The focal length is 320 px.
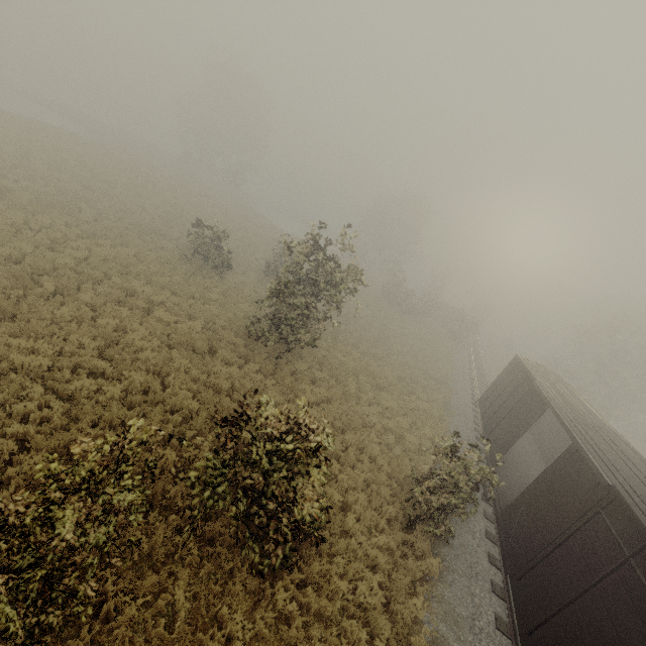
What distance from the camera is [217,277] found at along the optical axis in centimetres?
2031

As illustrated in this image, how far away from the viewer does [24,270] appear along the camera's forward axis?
11.6 metres

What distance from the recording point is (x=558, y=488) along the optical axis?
29.1 feet

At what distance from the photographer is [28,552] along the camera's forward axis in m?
4.26

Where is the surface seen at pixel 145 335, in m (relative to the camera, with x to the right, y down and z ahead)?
(-6.54, 0.47, 11.92)

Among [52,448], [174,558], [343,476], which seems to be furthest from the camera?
[343,476]

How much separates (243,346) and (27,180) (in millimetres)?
17248

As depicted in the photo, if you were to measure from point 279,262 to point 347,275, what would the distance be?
13235mm

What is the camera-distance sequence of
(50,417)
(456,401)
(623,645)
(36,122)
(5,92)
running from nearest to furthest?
1. (623,645)
2. (50,417)
3. (456,401)
4. (36,122)
5. (5,92)

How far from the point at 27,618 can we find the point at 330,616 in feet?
18.6

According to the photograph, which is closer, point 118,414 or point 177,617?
point 177,617

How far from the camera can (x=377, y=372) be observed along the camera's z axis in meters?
19.8

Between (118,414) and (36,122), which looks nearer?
(118,414)

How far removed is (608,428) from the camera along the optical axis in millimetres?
11547

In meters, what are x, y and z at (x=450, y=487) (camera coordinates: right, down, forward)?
(3.88, 4.98, 9.81)

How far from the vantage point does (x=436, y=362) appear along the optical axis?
95.0 feet

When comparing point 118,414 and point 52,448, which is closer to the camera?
point 52,448

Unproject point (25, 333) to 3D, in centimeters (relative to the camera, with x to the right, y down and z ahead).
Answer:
(-881, 31, 957)

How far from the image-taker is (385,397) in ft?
57.5

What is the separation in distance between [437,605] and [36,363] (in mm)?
12243
